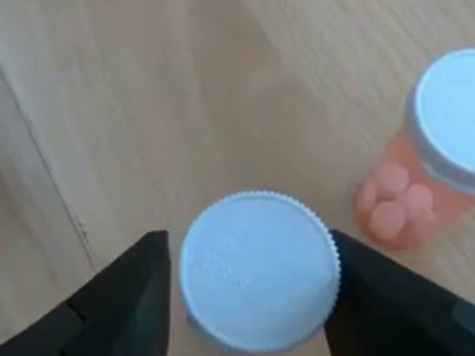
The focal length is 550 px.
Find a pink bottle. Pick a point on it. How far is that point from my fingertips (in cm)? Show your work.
Where the fingertips would meet: pixel (251, 250), depth ≈ 10.9 cm
Pink bottle: pixel (258, 273), depth ≈ 8.7 cm
Ahead = object depth - fingertip depth = 8.7 - 10.9 = -2.2 cm
Right of the fingertips ≈ -0.1 cm
Down from the fingertips ≈ 0.0 cm
Straight-line distance = sqrt(ahead^2 + right^2 + down^2) = sqrt((-2.2)^2 + (-0.1)^2 + 0.0^2) = 2.2 cm
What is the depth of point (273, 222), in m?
0.09
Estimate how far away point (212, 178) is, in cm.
16.0
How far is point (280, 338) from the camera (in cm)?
8.3
